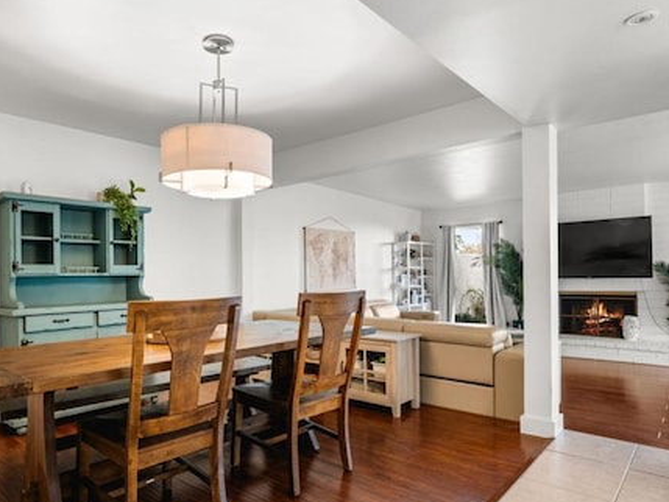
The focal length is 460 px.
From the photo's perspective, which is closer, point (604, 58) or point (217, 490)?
point (217, 490)

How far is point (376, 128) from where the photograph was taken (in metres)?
4.14

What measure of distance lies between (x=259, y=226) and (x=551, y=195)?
326 cm

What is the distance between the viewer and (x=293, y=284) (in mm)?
5976

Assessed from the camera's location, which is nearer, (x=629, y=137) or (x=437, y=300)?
(x=629, y=137)

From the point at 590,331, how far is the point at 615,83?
5.14 metres

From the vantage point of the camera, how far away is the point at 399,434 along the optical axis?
10.6 ft

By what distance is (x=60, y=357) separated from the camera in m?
1.99

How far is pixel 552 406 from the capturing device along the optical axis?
10.7 ft

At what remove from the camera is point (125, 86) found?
3.10m

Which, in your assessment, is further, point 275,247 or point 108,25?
point 275,247

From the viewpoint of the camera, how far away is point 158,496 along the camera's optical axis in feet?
7.30

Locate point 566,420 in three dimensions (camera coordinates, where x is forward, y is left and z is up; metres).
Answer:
(3.67, -1.79, -1.32)

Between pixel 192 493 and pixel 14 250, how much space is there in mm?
2288

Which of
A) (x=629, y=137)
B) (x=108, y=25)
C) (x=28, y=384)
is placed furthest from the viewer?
(x=629, y=137)

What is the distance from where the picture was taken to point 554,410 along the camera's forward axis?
3276 mm

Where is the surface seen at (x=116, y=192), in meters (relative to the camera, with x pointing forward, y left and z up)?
(3.79, 1.88, 0.50)

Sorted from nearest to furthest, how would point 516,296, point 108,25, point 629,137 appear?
point 108,25 → point 629,137 → point 516,296

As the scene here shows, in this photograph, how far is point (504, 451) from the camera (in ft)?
9.72

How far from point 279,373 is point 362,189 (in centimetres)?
442

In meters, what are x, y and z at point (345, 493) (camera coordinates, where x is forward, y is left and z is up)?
(2.32, -0.05, -1.25)

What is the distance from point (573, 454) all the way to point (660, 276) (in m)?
4.77

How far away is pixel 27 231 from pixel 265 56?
2.40 m
